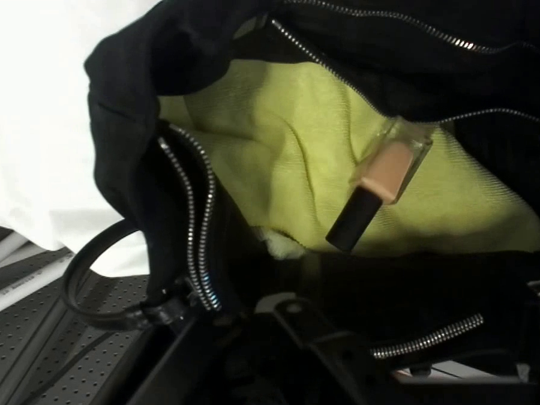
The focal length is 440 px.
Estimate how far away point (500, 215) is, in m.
0.28
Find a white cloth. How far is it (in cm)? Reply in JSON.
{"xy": [12, 44], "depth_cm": 32.4}
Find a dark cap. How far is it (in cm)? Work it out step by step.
Pixel: (364, 203)
Endpoints: (336, 246), (371, 192)
Size in pixels = sqrt((371 - 336)**2 + (246 - 192)**2) = 64 px
Physical size ~ 3.9 cm
Distance = focal length * physical size / size in pixels = 440 * 3.9 / 64 = 26.8 cm
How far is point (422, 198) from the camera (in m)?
0.29
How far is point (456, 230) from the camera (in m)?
0.29
